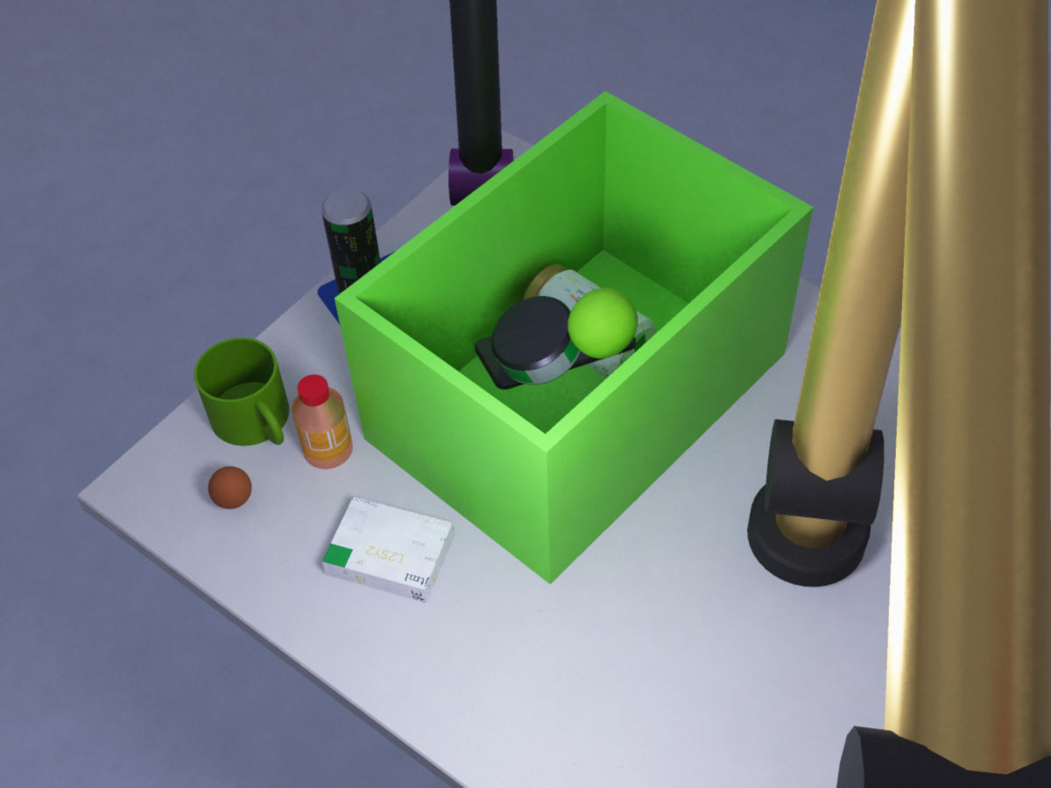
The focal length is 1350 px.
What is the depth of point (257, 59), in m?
2.846
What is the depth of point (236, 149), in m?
2.675
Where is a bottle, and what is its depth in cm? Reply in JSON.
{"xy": [321, 423], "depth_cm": 132.4}
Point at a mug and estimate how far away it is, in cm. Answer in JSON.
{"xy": [241, 379], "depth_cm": 144.3}
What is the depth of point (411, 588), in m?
1.270
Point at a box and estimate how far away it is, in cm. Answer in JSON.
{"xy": [389, 549], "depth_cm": 129.1}
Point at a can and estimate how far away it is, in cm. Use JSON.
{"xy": [350, 235], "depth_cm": 142.6}
